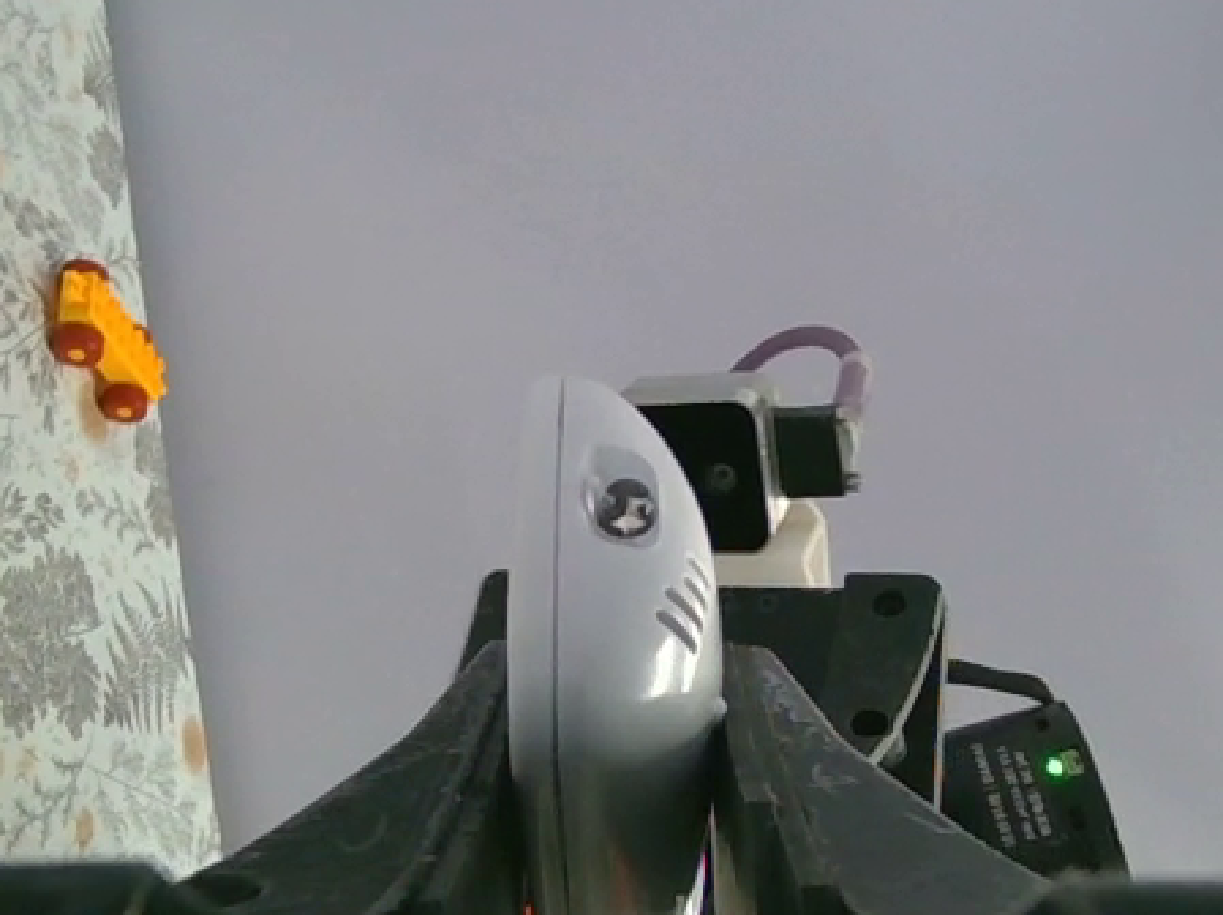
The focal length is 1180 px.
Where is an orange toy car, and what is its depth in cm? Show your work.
Pixel: (99, 339)
Edges: (57, 278), (148, 411)
Apparent size = sqrt((148 - 57)**2 + (411 - 278)**2) = 161 px
True size ~ 9.9 cm
Distance from the camera = focal length * true size / apparent size = 1180 * 9.9 / 161 = 72.6 cm
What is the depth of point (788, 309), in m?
0.871
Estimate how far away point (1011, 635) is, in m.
0.872
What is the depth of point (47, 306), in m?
0.677
